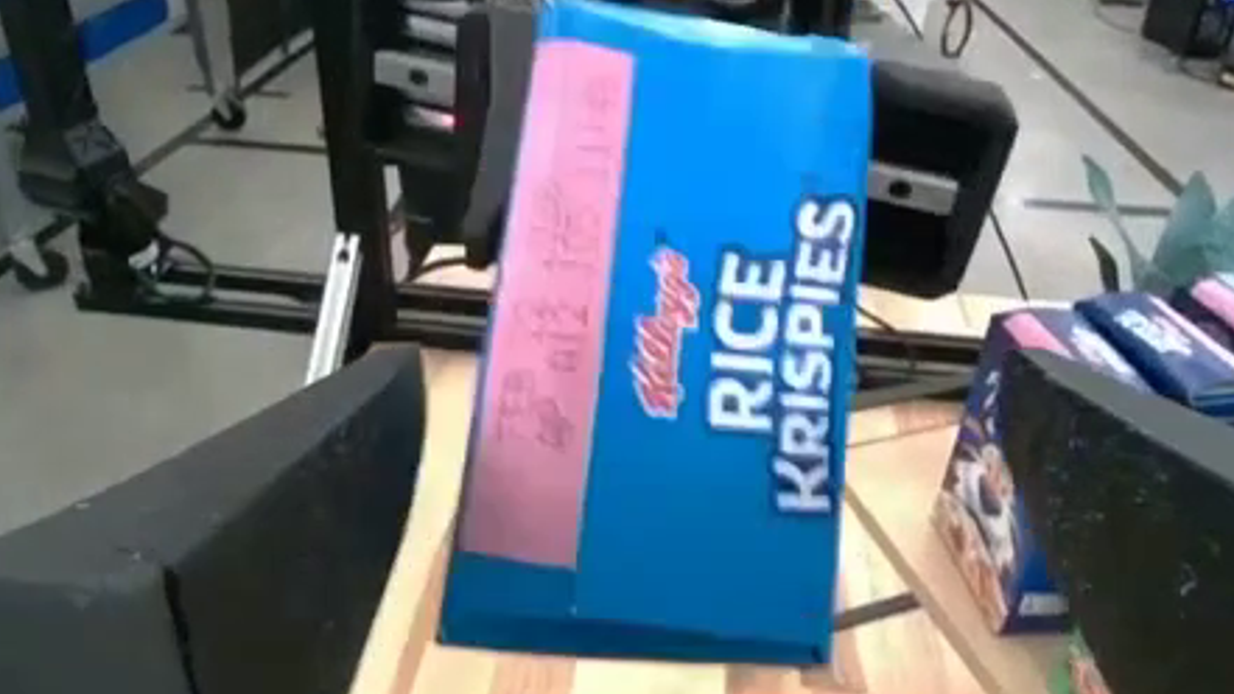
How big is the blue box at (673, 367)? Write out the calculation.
Real span ≈ 7.3 cm
Endpoints: (632, 657), (723, 23)
Apparent span = √((723 - 632)² + (657 - 23)²) = 640 px
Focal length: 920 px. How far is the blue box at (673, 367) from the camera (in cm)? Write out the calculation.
Depth = focal length · real span / apparent span = 920 · 7.3 / 640 = 10.5 cm
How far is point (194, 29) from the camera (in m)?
3.396
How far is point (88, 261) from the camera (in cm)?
85.7
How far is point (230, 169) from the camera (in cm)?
292.0
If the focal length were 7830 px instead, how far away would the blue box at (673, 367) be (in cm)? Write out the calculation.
Depth = focal length · real span / apparent span = 7830 · 7.3 / 640 = 89.3 cm
